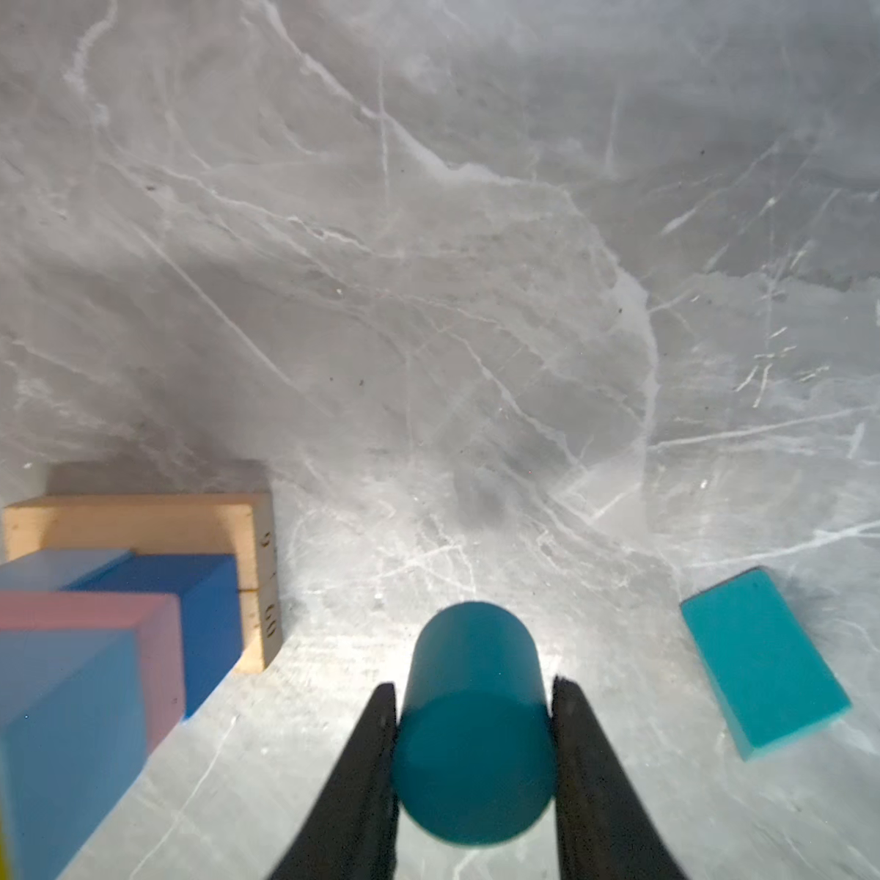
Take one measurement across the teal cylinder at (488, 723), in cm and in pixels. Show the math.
True span ≈ 2.6 cm
Edge pixels: (400, 723), (549, 723)
Span in pixels = 549 − 400 = 149 px
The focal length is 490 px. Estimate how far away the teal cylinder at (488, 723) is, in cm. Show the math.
Distance from the camera = focal length × true span / span in pixels = 490 × 2.6 / 149 = 8.6 cm
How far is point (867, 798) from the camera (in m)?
0.170
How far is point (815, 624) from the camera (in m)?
0.163
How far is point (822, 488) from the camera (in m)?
0.158
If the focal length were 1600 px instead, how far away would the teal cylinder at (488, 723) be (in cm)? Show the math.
Distance from the camera = focal length × true span / span in pixels = 1600 × 2.6 / 149 = 27.9 cm
